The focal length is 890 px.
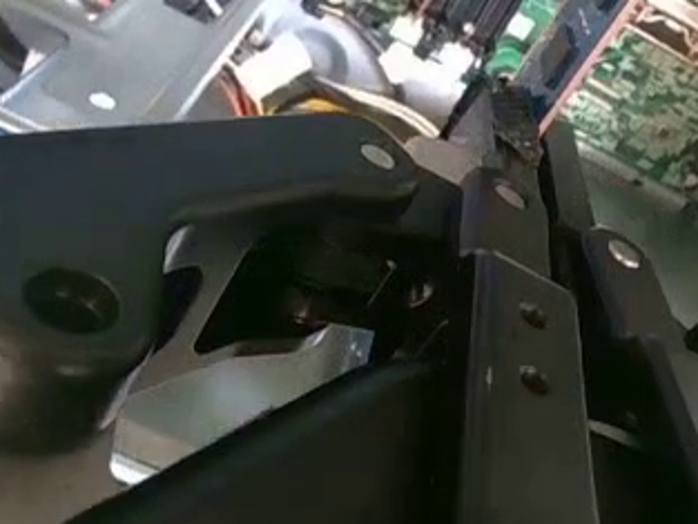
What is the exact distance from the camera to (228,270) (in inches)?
3.88

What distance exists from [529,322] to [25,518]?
0.165ft

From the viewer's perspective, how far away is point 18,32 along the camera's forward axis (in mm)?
244

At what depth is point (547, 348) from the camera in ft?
0.287

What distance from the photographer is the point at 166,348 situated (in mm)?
96

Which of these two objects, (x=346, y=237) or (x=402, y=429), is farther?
(x=346, y=237)

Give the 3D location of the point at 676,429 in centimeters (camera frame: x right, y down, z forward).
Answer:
(3.2, 1.6, 8.3)

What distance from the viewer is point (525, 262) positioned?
0.107 metres

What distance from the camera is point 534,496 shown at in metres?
0.069

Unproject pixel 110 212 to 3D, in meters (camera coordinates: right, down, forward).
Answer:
(-0.021, -0.005, 0.083)

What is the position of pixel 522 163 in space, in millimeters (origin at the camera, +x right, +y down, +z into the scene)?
(28, -16, 138)

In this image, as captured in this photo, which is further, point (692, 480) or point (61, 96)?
point (61, 96)

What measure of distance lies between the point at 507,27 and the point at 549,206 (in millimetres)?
204

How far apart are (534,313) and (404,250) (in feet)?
0.077

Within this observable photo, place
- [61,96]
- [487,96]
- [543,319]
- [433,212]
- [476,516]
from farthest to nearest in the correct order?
[61,96] → [487,96] → [433,212] → [543,319] → [476,516]

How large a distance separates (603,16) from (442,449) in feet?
0.332

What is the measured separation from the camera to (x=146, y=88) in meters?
0.241

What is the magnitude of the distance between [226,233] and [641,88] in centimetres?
27.0

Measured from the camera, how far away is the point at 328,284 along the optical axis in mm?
111

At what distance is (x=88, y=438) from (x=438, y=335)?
0.122 feet

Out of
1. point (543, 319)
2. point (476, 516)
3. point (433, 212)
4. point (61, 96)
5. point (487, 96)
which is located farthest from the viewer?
point (61, 96)

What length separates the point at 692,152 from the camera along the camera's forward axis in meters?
0.337

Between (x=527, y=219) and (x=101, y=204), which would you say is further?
(x=527, y=219)
